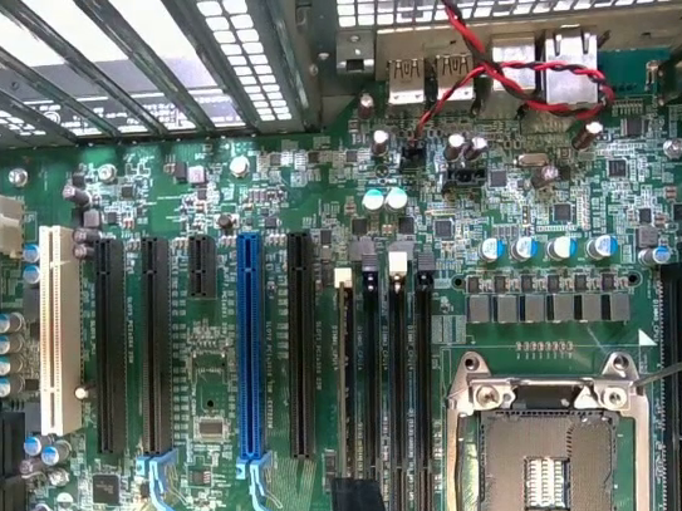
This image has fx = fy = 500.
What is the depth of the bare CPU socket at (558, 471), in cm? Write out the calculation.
Real size ≈ 7.8 cm
Endpoints: (447, 469), (651, 473)
Size in the image = √((651 − 447)² + (473 − 469)²) = 204 px
Distance = focal length × real size ÷ size in the image = 500 × 7.8 ÷ 204 = 19.1 cm
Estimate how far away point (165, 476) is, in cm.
20.6
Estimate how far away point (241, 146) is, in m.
0.208
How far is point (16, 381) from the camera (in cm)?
21.3
